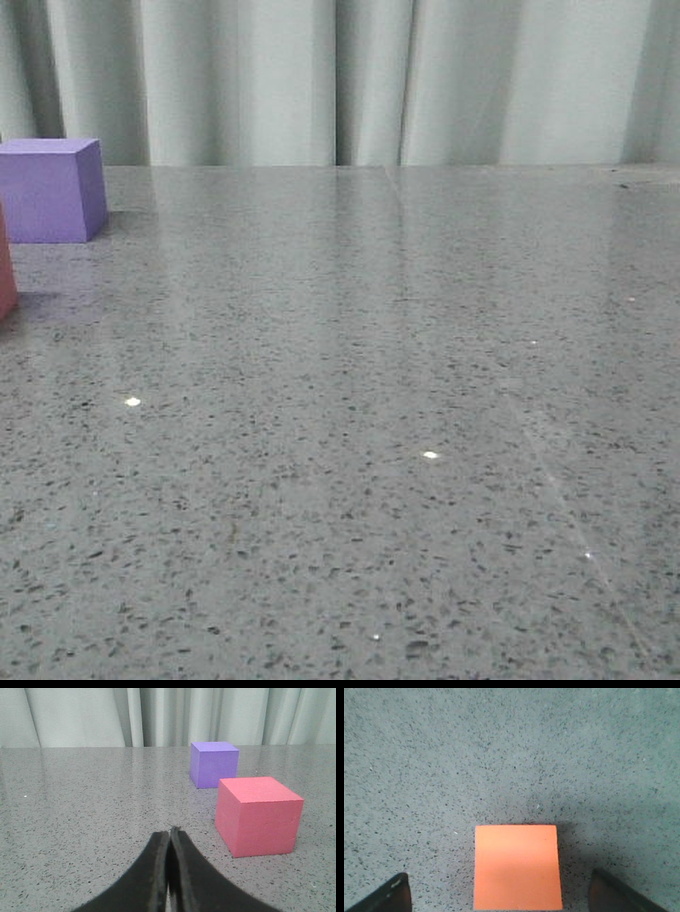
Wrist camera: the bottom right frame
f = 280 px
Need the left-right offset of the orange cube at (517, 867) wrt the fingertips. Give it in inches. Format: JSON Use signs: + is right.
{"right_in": 0.4}

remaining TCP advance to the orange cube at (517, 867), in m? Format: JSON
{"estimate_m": 0.075}

